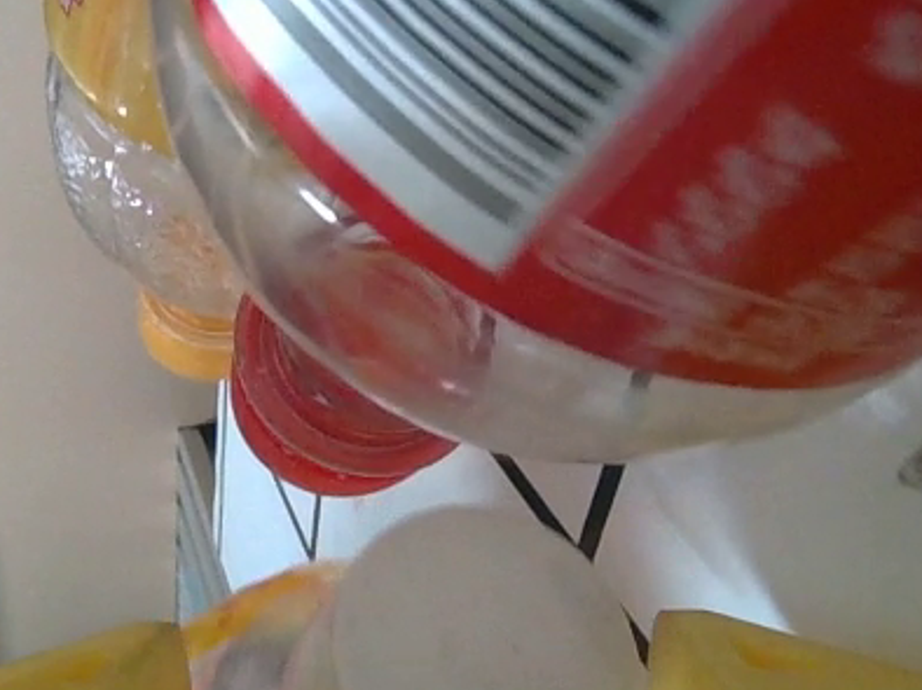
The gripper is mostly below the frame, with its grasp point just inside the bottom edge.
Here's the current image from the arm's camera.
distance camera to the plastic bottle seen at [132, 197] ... 13.6 cm.
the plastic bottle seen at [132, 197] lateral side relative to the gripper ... Left.
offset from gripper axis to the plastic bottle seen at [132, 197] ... Left 4.1 cm, up 2.8 cm.
